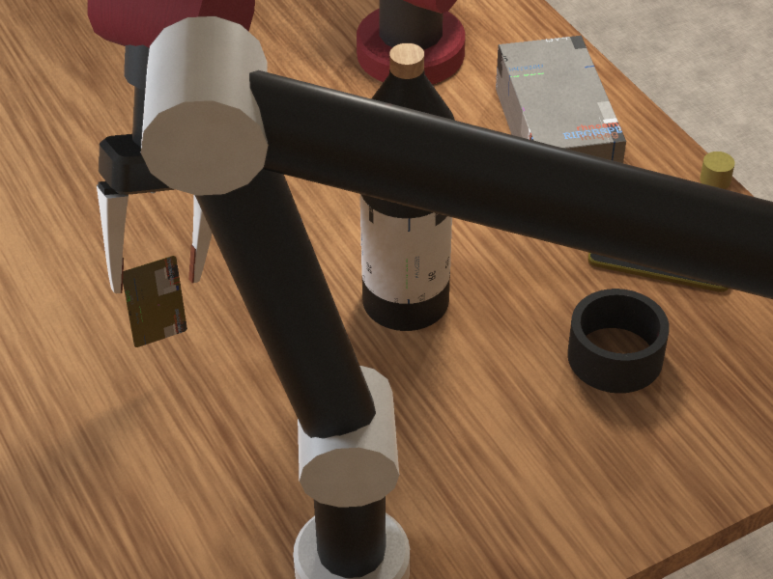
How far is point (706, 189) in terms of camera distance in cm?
94.0

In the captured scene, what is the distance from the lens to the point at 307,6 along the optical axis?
190.7 cm

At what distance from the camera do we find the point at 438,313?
1533 mm

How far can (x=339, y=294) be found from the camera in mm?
1567

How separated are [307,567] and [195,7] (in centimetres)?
47.5

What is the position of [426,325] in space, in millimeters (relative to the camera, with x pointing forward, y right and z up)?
(1533, 40, -36)

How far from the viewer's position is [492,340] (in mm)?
1523

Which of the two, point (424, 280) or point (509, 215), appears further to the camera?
point (424, 280)

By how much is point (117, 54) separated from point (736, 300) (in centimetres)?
79.0

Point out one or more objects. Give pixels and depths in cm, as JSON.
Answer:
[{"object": "cylinder", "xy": [717, 170], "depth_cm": 165.3}]

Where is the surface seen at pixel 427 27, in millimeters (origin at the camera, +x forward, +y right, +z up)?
(1767, 47, 301)

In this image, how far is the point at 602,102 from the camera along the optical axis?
1672 millimetres

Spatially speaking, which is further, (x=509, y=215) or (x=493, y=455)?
(x=493, y=455)

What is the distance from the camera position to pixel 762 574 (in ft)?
7.538

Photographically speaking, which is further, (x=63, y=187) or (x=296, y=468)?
(x=63, y=187)

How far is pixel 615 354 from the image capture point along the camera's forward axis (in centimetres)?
144.5

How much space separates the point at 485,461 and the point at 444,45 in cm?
58.0

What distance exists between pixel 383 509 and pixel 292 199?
1.115 feet
